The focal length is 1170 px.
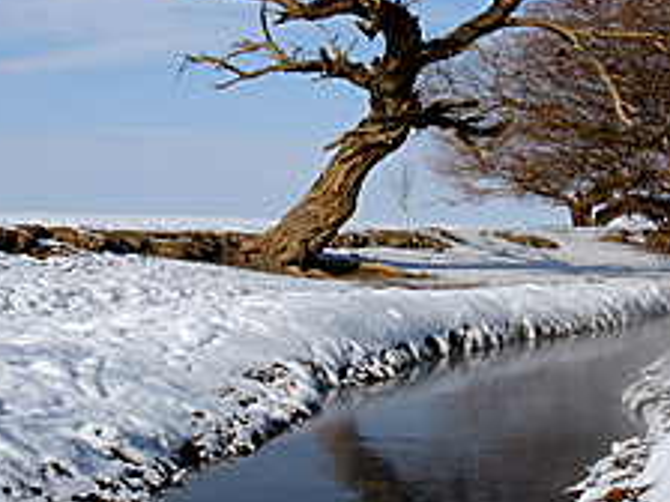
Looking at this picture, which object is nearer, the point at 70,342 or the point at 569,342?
the point at 70,342

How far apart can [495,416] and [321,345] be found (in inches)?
95.1

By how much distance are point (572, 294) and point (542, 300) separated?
107 cm

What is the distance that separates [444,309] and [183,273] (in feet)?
11.6

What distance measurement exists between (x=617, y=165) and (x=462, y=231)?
4.13m

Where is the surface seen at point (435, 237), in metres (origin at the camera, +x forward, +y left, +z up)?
(24.87, -2.20, 0.29)

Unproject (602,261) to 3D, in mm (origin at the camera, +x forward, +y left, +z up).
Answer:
(24076, -5660, -227)

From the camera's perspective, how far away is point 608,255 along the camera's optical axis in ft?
82.6

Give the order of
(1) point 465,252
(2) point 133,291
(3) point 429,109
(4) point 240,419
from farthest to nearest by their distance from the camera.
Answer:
(1) point 465,252 > (3) point 429,109 > (2) point 133,291 > (4) point 240,419

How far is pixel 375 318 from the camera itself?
482 inches

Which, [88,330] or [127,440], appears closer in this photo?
[127,440]

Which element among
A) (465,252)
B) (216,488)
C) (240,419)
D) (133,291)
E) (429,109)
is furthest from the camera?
(465,252)

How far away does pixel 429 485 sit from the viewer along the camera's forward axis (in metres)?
6.61

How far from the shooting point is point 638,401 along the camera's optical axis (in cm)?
907

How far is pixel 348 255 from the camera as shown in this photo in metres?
20.0

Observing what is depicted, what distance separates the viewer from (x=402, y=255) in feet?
72.1

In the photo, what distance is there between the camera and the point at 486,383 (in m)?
10.6

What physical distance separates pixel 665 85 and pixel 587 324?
21.7ft

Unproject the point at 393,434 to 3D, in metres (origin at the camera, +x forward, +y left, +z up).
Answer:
(8.17, -0.43, -1.26)

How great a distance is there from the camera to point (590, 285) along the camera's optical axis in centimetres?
1868

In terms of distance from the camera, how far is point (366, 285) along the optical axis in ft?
53.5

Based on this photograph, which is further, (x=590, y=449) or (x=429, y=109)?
(x=429, y=109)

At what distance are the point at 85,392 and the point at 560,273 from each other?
1516cm
